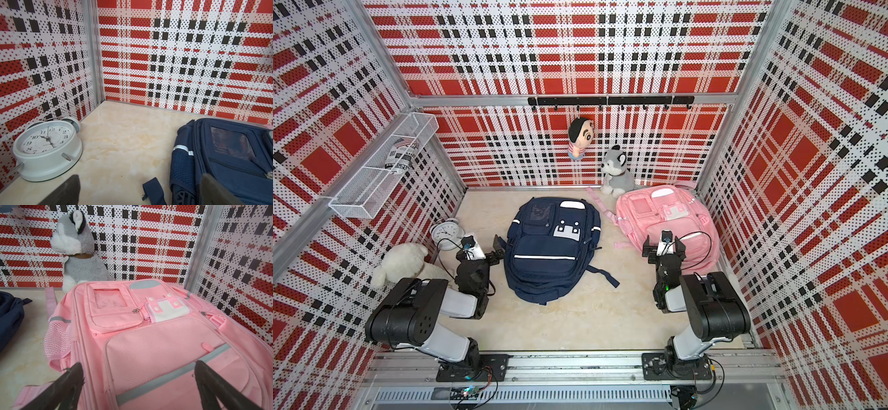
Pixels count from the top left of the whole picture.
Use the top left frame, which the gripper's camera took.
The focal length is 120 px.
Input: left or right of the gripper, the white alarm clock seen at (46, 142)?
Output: left
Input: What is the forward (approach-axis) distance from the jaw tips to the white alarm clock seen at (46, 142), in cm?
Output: about 13.1 cm
